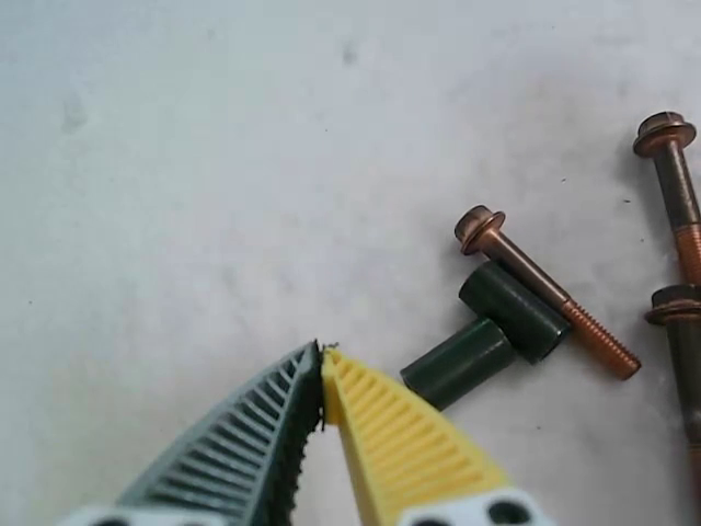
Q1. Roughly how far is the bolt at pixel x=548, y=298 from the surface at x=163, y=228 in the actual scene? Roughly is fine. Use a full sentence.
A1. Going straight from the bolt at pixel x=548, y=298 to the surface at x=163, y=228 covers 17cm.

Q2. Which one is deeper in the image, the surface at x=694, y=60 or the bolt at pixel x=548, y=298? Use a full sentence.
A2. Seen from the camera, of the bolt at pixel x=548, y=298 and the surface at x=694, y=60 the further one is the surface at x=694, y=60.

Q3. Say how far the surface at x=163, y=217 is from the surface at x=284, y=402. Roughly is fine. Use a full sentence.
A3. The vector from the surface at x=163, y=217 to the surface at x=284, y=402 has a length of 15cm.

